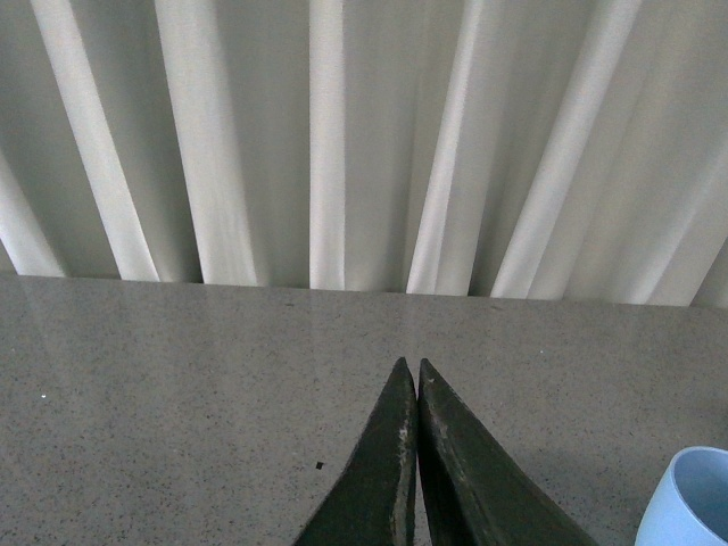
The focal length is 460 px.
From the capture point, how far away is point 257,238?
602 mm

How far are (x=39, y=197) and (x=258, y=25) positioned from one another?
37.1cm

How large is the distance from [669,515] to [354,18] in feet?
1.538

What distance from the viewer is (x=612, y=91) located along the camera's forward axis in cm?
47.6

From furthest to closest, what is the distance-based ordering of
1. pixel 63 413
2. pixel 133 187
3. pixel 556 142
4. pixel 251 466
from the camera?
pixel 133 187 > pixel 556 142 > pixel 63 413 > pixel 251 466

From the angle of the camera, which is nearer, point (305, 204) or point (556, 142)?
point (556, 142)

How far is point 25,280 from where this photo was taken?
629mm

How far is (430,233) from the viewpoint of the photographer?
1.866 feet

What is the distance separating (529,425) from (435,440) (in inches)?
16.19

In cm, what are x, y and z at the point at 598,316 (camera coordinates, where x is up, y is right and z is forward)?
(-4.9, 31.4, 60.3)

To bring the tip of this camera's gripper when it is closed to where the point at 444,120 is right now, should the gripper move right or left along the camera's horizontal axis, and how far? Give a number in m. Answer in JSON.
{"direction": "right", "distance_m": 0.079}

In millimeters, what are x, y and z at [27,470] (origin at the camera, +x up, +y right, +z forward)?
(-161, -283, 380)

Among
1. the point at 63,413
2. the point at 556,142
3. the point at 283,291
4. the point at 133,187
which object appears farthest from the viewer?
the point at 283,291

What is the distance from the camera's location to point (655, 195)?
562mm

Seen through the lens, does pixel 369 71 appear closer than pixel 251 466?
No

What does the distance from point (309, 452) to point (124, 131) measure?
40.8cm

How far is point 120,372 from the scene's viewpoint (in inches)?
18.96

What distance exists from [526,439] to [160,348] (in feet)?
1.321

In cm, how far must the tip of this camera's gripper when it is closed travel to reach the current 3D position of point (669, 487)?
27.1

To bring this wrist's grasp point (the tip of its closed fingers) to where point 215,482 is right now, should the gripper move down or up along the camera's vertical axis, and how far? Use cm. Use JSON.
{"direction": "down", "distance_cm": 14.8}

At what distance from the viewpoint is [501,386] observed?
485 mm

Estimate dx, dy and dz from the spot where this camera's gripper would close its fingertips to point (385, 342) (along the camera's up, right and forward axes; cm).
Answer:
(-5.4, 1.7, 44.0)

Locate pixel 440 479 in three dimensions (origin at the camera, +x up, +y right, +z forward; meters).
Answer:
(-0.033, 0.013, 0.074)

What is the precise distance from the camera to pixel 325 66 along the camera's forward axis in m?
0.455

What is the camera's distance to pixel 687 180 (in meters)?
0.532

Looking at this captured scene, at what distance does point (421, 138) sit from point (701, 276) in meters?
0.424
